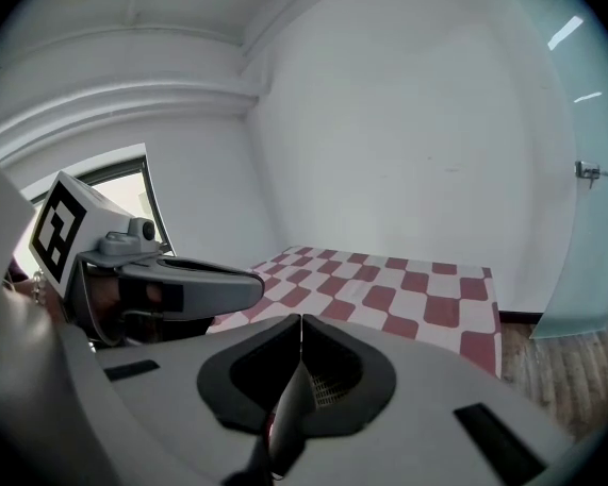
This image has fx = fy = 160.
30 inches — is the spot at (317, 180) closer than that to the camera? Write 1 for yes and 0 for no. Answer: 0
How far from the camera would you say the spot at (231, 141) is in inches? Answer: 55.0 inches.
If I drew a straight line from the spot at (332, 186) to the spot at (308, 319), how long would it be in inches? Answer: 46.1 inches.
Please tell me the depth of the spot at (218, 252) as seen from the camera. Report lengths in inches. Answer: 55.2 inches.
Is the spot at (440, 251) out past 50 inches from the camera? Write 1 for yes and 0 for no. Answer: 0
